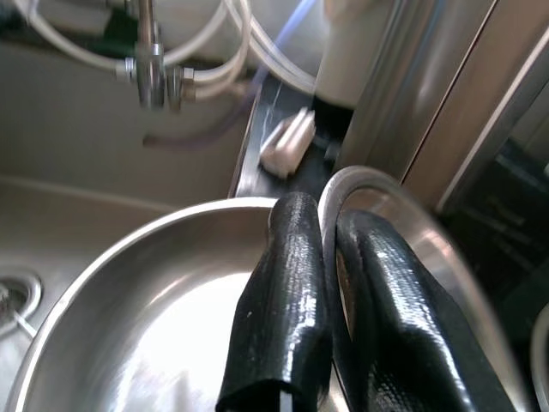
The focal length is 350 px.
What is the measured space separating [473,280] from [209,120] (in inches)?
14.05

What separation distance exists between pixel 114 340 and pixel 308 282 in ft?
0.403

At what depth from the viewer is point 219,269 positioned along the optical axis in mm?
183

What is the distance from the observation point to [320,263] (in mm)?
68

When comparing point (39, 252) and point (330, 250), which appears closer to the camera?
point (330, 250)

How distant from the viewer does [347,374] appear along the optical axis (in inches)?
2.70

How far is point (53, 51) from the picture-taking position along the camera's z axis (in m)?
0.409

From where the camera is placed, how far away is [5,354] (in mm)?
367

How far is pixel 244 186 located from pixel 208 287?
0.353 ft

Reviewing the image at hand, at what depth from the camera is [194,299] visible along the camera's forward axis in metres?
0.171

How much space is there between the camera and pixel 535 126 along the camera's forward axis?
20.11 inches

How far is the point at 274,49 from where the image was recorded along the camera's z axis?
38.8 cm

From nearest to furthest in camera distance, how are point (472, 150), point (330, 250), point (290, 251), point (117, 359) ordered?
point (290, 251) → point (330, 250) → point (117, 359) → point (472, 150)

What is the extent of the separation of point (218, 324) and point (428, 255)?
0.390 ft

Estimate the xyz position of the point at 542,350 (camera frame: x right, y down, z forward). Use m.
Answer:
(0.128, 0.072, 0.165)

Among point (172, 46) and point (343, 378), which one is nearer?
point (343, 378)

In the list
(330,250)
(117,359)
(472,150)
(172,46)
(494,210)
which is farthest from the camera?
(172,46)

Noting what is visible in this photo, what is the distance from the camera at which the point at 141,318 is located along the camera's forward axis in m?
0.157

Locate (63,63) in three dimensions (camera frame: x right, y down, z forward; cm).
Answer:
(-25.8, -16.8, 41.7)

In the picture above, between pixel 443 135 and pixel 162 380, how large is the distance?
226mm

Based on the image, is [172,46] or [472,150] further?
[172,46]

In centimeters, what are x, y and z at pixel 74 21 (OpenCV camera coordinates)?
(-24.7, -21.9, 42.0)

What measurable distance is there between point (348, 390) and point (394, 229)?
3.6 centimetres
